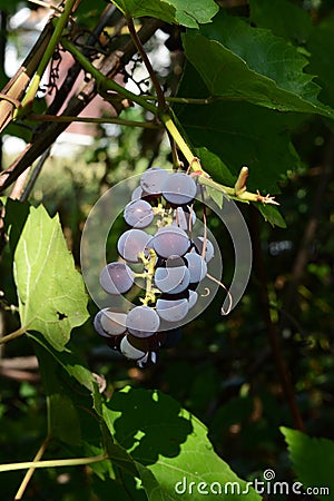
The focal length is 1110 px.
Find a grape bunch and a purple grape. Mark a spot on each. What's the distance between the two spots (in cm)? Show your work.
Grape bunch: at (158, 267), depth ≈ 50.6 cm
Purple grape: at (170, 242), depth ≈ 48.8 cm
Difference across the image ≈ 1.3 cm
Depth difference = 50.6 − 48.8 = 1.8 cm
Distance = √(difference across the image² + depth difference²) = √(1.3² + 1.8²) = 2.2 cm
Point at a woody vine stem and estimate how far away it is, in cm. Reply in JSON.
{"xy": [164, 118], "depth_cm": 52.0}
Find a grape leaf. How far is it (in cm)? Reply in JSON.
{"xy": [48, 281], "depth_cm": 61.7}
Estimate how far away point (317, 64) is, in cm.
75.1
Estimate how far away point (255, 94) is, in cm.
54.4
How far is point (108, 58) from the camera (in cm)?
65.7
